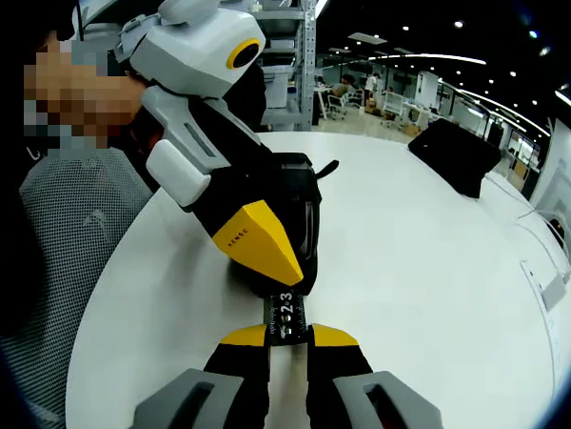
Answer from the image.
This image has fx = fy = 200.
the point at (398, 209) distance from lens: 23.7 centimeters
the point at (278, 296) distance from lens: 12.7 centimeters
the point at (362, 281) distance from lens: 15.6 centimeters
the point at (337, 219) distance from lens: 21.9 centimeters
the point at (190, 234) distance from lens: 20.0 centimeters
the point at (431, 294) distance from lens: 13.9 centimeters
